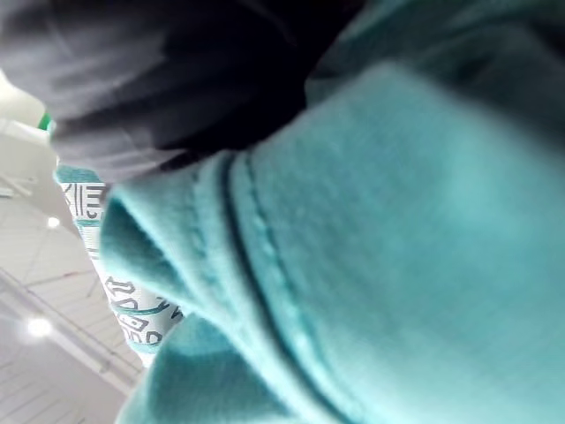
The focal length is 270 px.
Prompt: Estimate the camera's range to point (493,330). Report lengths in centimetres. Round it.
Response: 3

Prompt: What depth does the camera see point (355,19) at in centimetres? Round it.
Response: 5

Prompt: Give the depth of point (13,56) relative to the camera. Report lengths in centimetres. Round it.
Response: 4

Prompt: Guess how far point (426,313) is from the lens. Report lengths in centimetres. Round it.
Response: 4

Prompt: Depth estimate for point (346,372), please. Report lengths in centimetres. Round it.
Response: 4

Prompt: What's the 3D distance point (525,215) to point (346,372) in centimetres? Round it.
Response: 3

